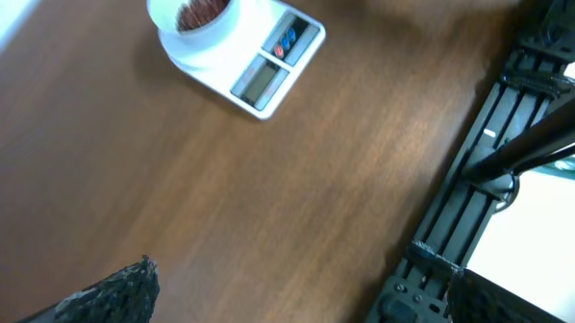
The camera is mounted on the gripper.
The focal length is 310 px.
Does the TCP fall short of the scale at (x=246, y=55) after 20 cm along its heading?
yes
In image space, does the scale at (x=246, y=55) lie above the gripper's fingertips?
yes
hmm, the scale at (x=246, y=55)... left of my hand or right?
left
